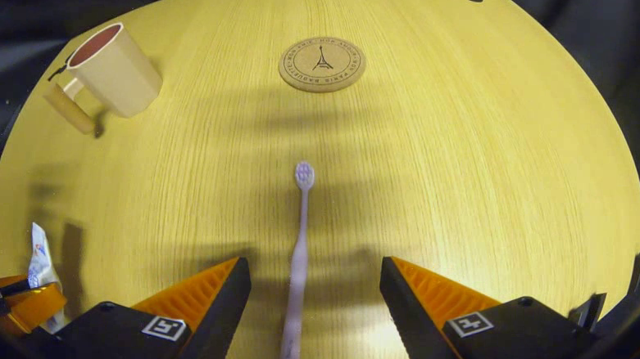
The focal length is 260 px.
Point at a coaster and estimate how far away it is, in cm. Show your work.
Position in the image: (321, 63)
Opposite edges: (279, 64), (365, 64)
Span in the image = 365 - 279 = 86 px
Physical span ≈ 9.2 cm
Distance from the camera = focal length · physical span / span in the image = 260 · 9.2 / 86 = 27.8 cm
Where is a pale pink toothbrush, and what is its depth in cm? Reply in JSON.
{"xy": [303, 171], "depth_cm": 21.0}
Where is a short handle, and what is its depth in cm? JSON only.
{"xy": [81, 124], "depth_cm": 23.0}
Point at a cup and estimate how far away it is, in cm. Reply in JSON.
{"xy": [110, 67], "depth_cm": 20.0}
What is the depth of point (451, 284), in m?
0.100
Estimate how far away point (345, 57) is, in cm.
26.8
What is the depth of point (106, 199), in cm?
21.8
